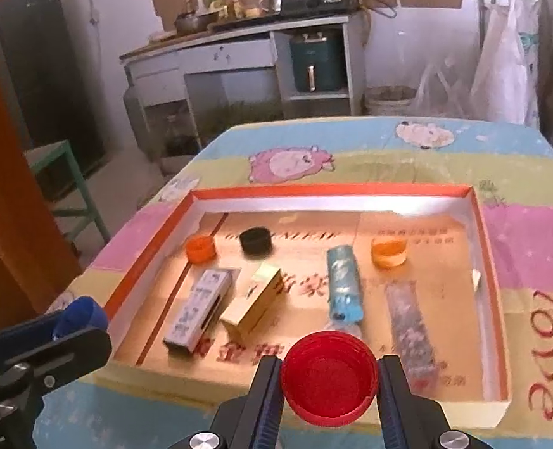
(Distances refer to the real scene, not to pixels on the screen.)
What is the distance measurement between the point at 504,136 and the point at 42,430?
2.141ft

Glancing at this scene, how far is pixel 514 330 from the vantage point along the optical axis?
233 mm

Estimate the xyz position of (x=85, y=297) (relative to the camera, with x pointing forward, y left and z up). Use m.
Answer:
(0.172, 0.094, -0.033)

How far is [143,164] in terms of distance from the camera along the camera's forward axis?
2.50 metres

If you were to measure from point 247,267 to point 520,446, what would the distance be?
258 millimetres

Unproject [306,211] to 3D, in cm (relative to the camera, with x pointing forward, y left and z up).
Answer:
(40.3, -3.1, 1.4)

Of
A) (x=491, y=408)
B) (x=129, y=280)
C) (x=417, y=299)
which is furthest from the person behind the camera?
(x=129, y=280)

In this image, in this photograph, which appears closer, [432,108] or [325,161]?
[325,161]

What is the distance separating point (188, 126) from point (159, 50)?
47.4 centimetres

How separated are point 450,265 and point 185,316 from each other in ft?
0.71

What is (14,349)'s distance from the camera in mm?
150

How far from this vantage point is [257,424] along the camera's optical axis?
0.266 ft

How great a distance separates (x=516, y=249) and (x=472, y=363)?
5.44 inches

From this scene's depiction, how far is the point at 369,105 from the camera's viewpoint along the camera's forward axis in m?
1.78

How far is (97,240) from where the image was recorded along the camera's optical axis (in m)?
1.77

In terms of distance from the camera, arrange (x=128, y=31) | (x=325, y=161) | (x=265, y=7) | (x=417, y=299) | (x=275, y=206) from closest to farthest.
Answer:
(x=417, y=299), (x=275, y=206), (x=325, y=161), (x=265, y=7), (x=128, y=31)

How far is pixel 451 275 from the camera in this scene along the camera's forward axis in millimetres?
283

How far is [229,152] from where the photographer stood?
60.3cm

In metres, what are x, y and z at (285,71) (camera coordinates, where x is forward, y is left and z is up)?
(1.725, -0.024, 0.710)

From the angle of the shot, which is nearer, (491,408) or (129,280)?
(491,408)

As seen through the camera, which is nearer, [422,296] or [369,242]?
[422,296]

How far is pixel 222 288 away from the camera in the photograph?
31.9 centimetres

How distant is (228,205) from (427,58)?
1821 millimetres
